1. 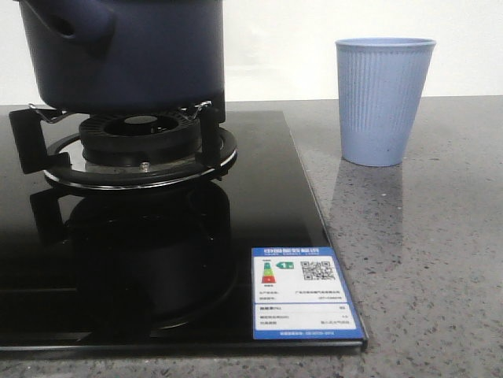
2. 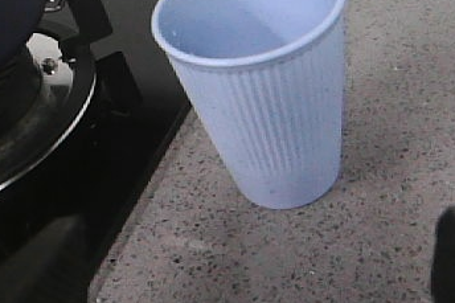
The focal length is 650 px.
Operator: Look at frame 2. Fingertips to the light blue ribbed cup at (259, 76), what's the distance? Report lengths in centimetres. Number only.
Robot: 13.2
